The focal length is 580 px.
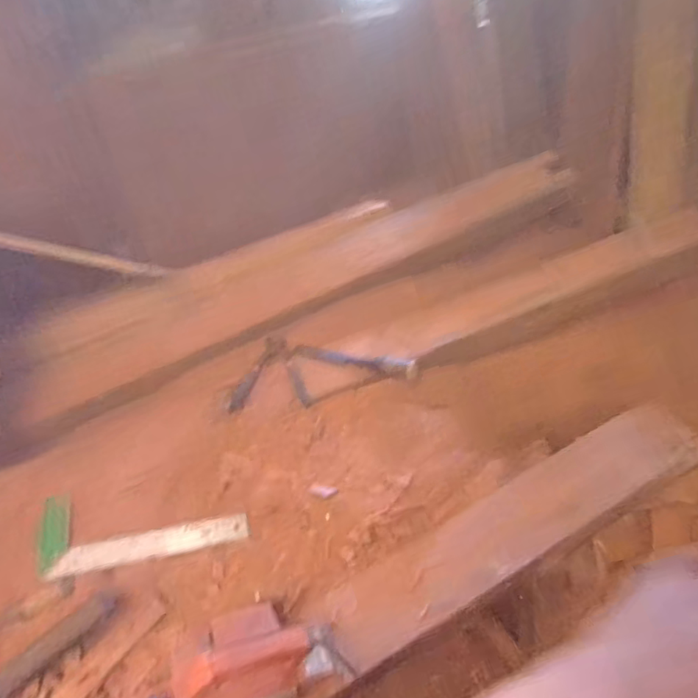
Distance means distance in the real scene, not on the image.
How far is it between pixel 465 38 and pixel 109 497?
1.458m

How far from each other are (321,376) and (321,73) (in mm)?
1006

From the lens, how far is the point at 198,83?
163.3 cm

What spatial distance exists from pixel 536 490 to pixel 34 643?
0.816 metres

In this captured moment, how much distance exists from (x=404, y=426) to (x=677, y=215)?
4.183 ft

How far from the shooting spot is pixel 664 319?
4.756ft

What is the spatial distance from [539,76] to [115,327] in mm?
1257

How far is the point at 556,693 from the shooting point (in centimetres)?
22.3

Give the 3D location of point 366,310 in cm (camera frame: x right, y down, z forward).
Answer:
(4.0, -8.2, 128.8)

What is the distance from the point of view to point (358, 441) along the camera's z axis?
1.023 meters

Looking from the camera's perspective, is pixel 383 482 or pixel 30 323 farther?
pixel 30 323

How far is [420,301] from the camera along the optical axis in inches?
52.38

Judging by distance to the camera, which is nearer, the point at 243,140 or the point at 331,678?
the point at 331,678

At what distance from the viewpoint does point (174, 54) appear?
1.590m

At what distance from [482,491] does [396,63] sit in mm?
1235

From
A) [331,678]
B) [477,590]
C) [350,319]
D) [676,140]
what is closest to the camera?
[331,678]

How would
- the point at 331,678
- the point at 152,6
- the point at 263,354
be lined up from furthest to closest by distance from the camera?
the point at 152,6 → the point at 263,354 → the point at 331,678

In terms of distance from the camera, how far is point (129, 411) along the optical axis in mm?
1130

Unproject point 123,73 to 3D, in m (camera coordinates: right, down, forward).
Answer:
(-0.576, -0.704, 1.550)

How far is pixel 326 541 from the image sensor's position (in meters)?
0.918

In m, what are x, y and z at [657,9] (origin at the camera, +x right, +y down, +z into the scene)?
(0.843, -0.920, 1.588)

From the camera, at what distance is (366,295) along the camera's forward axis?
4.235 ft

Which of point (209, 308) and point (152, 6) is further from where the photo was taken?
point (152, 6)
